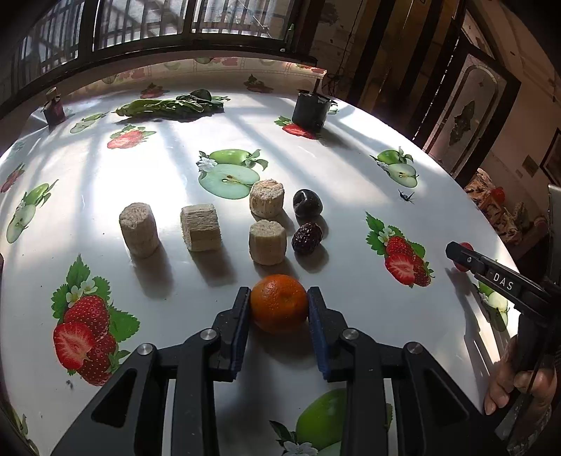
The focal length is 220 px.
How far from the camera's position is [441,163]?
1840 millimetres

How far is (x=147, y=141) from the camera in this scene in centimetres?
21.8

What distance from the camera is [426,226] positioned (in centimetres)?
22.7

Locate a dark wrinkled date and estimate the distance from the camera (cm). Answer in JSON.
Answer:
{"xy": [307, 237], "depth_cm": 15.2}

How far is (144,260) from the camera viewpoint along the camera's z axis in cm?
12.7

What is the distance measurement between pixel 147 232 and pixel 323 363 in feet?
0.40

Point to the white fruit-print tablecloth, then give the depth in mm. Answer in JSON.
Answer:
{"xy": [141, 164], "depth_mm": 188}

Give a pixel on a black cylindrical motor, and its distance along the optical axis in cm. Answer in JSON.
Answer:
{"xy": [311, 110], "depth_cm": 30.5}

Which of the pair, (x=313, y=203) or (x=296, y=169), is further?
(x=296, y=169)

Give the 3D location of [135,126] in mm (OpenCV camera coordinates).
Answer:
(-222, -170, 246)

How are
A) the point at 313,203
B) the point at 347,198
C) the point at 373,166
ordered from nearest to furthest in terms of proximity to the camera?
the point at 313,203
the point at 347,198
the point at 373,166

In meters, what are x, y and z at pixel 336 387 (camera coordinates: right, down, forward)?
(0.034, 0.090, 0.102)

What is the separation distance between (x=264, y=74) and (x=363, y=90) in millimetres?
918

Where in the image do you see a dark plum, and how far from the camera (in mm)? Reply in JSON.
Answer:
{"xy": [307, 202], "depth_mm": 172}

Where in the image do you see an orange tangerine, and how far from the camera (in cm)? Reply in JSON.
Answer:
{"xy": [279, 303], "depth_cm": 10.2}

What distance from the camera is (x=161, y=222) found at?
0.15 m

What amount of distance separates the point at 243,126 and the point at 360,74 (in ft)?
4.03

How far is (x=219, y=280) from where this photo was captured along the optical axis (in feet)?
0.44

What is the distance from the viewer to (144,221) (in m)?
0.11

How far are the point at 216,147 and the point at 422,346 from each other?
260mm

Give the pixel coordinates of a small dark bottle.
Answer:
[54,108]

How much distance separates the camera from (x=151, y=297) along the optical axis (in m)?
0.11

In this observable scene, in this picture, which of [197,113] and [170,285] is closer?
[170,285]
